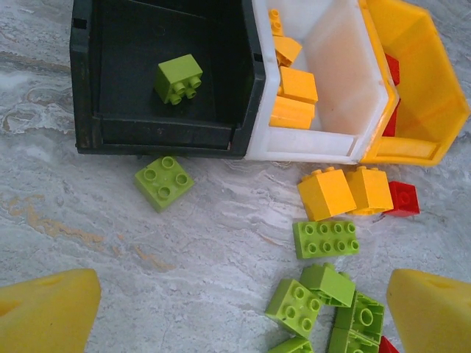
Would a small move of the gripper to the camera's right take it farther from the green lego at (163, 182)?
yes

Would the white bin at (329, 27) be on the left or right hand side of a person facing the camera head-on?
left

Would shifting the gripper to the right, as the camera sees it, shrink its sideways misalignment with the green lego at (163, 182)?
no

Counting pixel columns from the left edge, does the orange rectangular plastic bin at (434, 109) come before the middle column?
no

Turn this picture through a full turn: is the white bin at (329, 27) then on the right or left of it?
right

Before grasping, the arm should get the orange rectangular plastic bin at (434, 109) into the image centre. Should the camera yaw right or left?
right

